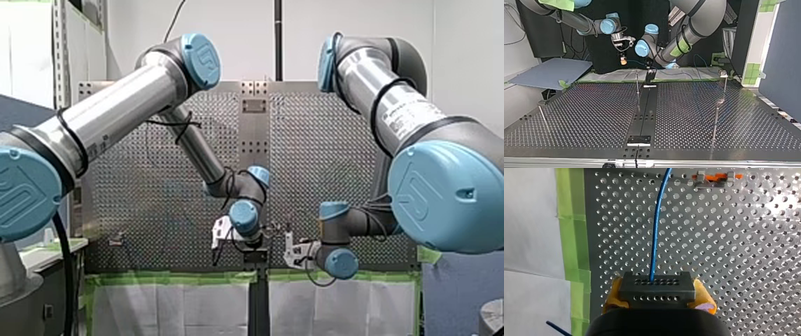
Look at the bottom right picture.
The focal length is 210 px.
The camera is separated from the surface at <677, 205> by 0.338 m.
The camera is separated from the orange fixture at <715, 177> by 0.175 m.
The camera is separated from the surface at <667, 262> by 0.369 m.
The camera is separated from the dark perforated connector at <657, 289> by 0.115 m.
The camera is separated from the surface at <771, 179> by 0.309 m.
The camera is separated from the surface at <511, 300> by 0.454 m.
